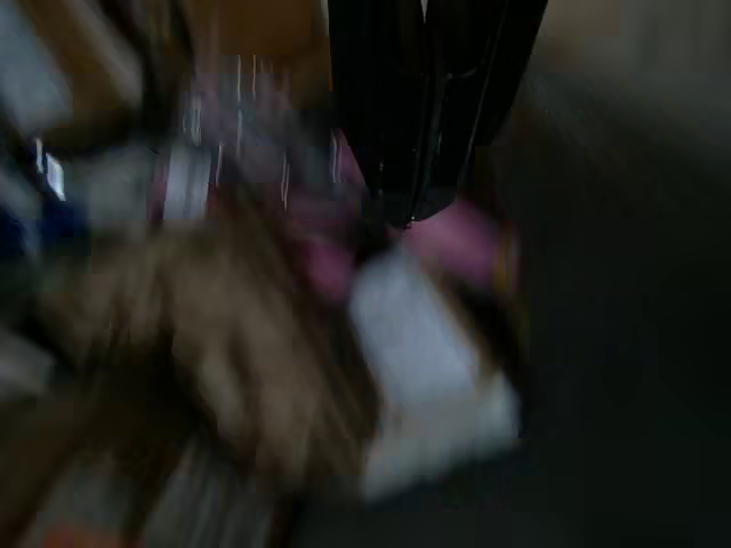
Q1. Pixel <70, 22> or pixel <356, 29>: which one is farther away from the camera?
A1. Pixel <70, 22>.

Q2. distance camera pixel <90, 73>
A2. Around 79.2 centimeters.

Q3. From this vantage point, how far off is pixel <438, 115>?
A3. I'd estimate 7.1 centimeters.

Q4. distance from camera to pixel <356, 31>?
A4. 6.3 centimeters.

